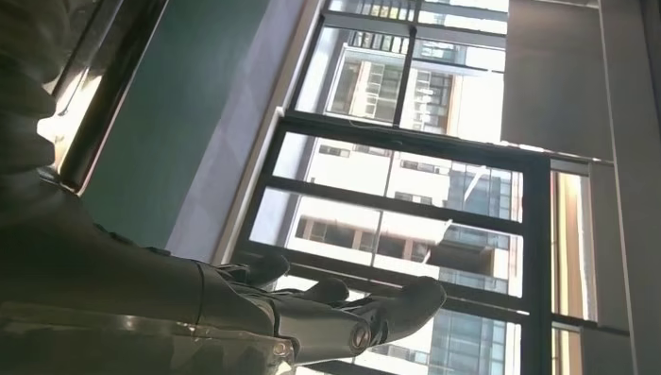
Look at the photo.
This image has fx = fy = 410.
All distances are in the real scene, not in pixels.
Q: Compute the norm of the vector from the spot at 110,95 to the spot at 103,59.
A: Roughly 3.2 cm.
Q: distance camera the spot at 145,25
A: Roughly 40.2 cm.
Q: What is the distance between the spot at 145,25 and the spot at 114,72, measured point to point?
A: Roughly 6.7 cm.
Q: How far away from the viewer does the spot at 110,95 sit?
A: Roughly 36.9 cm.
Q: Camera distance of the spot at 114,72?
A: Roughly 36.9 cm.
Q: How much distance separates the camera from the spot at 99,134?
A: Roughly 35.8 cm.
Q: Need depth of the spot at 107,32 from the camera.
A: Roughly 35.7 cm.
